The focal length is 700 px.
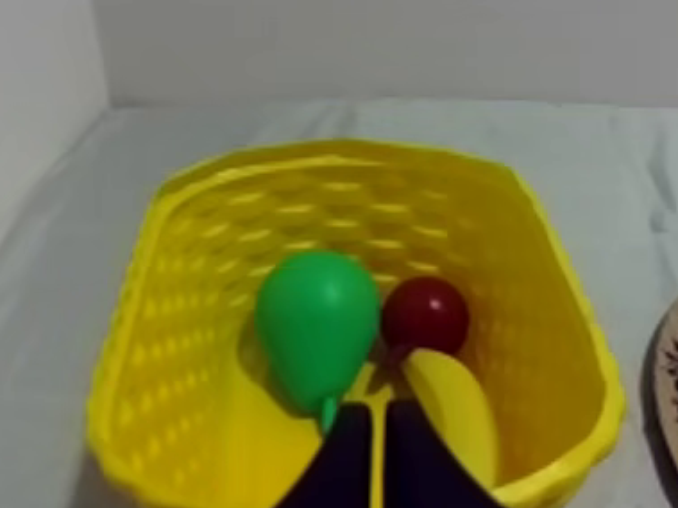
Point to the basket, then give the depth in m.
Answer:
(208, 281), 0.378 m

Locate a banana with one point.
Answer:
[455,417]

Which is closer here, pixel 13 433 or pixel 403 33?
pixel 13 433

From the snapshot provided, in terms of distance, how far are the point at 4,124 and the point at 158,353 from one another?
0.380 meters

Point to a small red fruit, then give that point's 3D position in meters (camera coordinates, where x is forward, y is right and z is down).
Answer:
(426,310), at (0.362, 0.046, 0.030)

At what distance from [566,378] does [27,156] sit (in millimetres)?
535

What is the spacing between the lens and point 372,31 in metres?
0.683

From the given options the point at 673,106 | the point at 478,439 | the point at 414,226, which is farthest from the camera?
the point at 673,106

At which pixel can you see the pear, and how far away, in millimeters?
(317, 326), 338 millimeters

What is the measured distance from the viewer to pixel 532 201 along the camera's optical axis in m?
0.322

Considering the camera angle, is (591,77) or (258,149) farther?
(591,77)

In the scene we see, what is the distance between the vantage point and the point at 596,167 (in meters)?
0.552

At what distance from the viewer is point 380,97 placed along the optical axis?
0.715m

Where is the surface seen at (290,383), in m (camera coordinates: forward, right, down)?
(0.347, -0.025, 0.066)

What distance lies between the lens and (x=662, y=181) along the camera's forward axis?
524 mm

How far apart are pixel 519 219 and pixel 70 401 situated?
11.05 inches

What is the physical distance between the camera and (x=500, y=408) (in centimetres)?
32.8

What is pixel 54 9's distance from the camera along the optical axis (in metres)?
0.639

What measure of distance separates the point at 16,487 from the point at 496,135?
0.490 metres

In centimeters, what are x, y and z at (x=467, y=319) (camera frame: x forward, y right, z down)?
(36.8, 6.9, 3.5)

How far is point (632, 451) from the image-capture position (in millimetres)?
318
